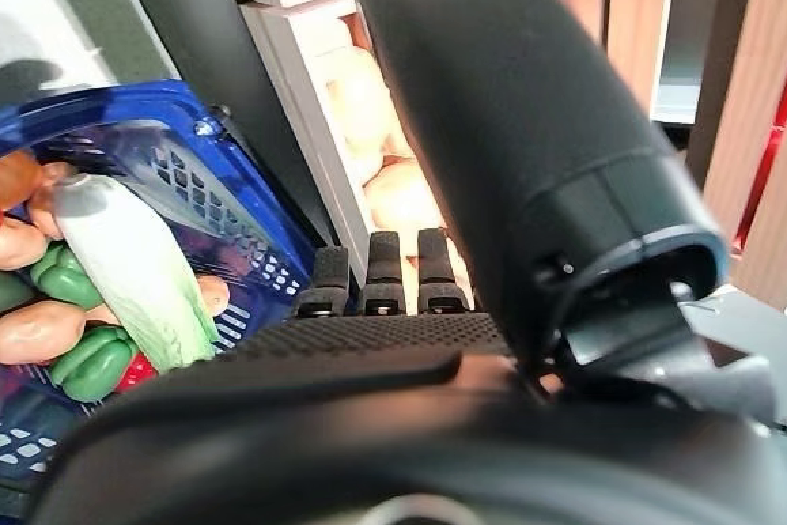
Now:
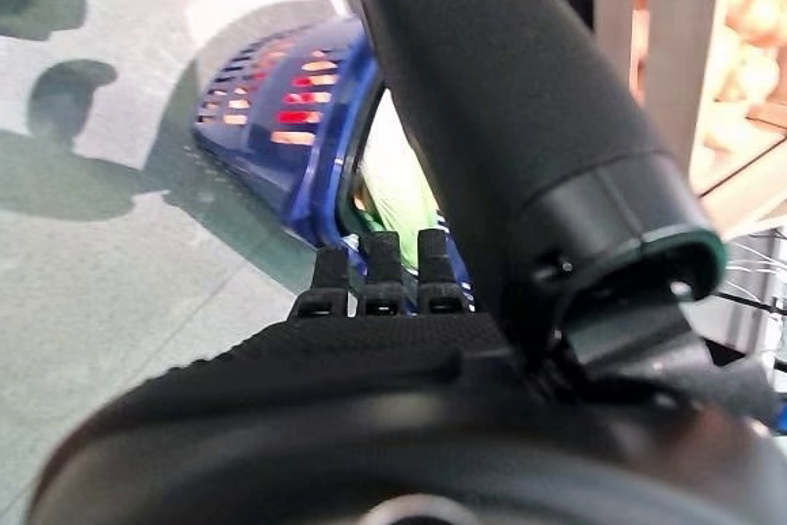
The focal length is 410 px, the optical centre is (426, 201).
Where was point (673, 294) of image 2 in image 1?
on the gripper
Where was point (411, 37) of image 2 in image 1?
on the gripper
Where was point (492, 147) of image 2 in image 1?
on the gripper
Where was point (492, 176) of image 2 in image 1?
on the gripper
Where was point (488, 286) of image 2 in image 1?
on the gripper
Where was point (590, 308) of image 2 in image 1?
on the gripper
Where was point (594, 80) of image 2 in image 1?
on the gripper
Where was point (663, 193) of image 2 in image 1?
on the gripper
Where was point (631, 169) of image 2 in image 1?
on the gripper
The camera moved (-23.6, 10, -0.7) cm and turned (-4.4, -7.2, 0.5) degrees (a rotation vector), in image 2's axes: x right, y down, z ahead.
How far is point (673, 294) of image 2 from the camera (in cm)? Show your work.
Same point in image 1: it moves with the camera, so can't triangulate
Depth by eye ≈ 5.8 cm
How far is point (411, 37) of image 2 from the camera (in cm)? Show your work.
Same point in image 1: it moves with the camera, so can't triangulate
Depth by eye ≈ 7.0 cm
